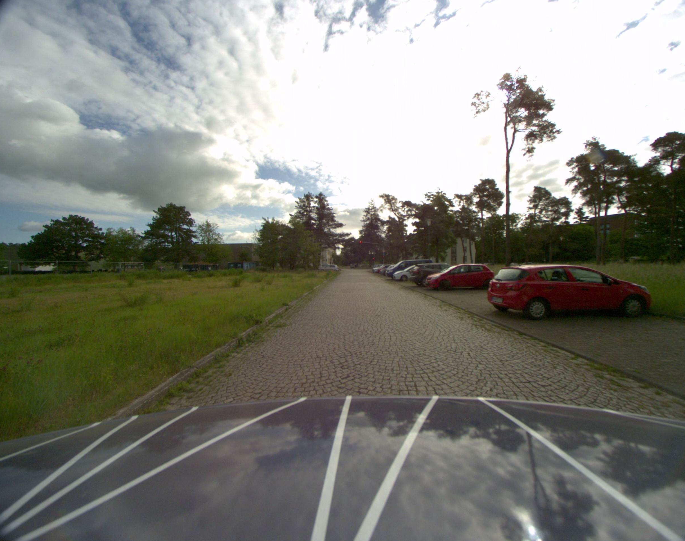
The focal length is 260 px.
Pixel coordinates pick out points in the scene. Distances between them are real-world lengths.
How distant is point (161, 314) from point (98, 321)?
1.54 m

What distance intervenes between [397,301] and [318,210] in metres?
58.0

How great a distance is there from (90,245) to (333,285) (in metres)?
87.3

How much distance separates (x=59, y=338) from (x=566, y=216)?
3165 inches

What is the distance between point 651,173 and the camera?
115ft

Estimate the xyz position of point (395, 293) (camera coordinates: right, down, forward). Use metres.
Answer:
(3.12, 1.29, 14.69)

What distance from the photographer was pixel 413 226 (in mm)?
46724

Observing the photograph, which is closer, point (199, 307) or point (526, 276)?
point (526, 276)

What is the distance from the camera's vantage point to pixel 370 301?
37.0ft

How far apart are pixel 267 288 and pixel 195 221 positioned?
75489 mm

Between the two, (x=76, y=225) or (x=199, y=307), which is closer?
(x=199, y=307)

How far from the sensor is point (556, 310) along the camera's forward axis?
6.57 meters

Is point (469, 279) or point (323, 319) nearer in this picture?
point (323, 319)

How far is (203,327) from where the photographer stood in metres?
6.37

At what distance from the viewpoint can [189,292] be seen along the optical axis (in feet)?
50.8

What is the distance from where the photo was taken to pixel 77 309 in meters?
10.0

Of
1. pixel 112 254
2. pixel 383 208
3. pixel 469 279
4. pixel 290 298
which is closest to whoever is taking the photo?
pixel 290 298

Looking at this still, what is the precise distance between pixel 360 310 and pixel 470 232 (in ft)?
236

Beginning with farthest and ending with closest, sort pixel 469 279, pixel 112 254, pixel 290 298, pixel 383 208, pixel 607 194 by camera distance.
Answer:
pixel 112 254 → pixel 383 208 → pixel 607 194 → pixel 469 279 → pixel 290 298

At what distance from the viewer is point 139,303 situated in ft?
31.7

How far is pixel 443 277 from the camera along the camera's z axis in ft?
47.0

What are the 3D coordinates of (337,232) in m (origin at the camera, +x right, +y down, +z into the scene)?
(-1.27, -10.89, 73.59)

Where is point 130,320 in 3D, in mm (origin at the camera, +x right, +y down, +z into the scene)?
(-5921, 1387, 7376)
